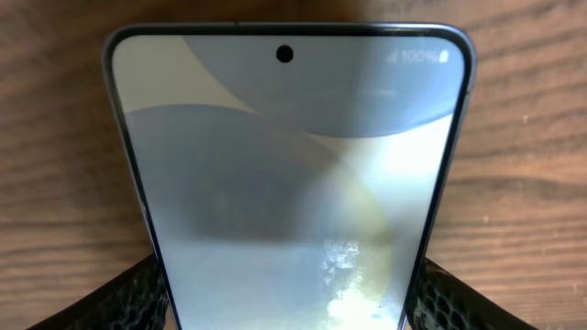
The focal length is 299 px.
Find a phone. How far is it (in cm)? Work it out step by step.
Pixel: (293, 183)
Opposite edges: (134, 176), (446, 176)
Apparent span = 446 − 134 = 312 px
Real span ≈ 7.5 cm
Distance = focal length × real span ÷ apparent span = 299 × 7.5 ÷ 312 = 7.2 cm
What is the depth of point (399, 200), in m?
0.072
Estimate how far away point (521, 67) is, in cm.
6.7
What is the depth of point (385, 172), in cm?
6.9
